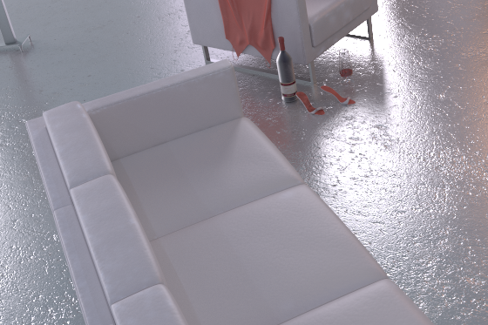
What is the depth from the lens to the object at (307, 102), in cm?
479.8
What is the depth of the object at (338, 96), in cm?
485.8
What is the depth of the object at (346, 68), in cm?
502.9
